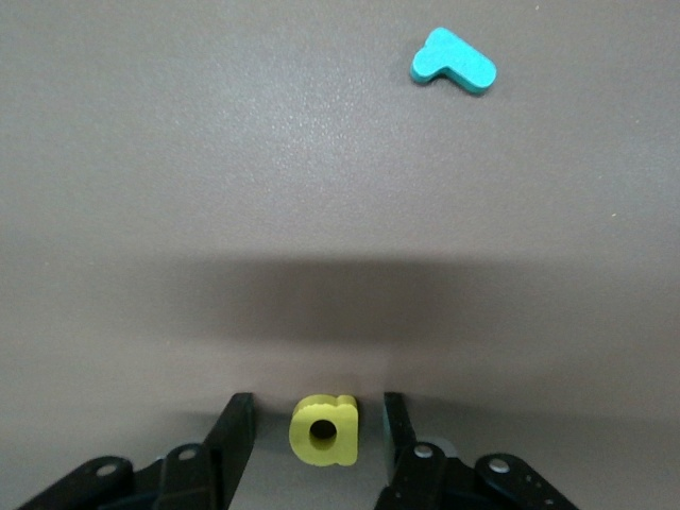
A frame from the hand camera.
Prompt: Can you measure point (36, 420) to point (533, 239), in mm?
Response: 195mm

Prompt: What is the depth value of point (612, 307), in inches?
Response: 5.9in

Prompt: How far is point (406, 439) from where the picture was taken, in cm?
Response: 12.5cm

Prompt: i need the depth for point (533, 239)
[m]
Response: 0.145m

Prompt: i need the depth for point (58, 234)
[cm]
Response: 14.4cm

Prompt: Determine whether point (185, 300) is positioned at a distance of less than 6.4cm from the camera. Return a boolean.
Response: False

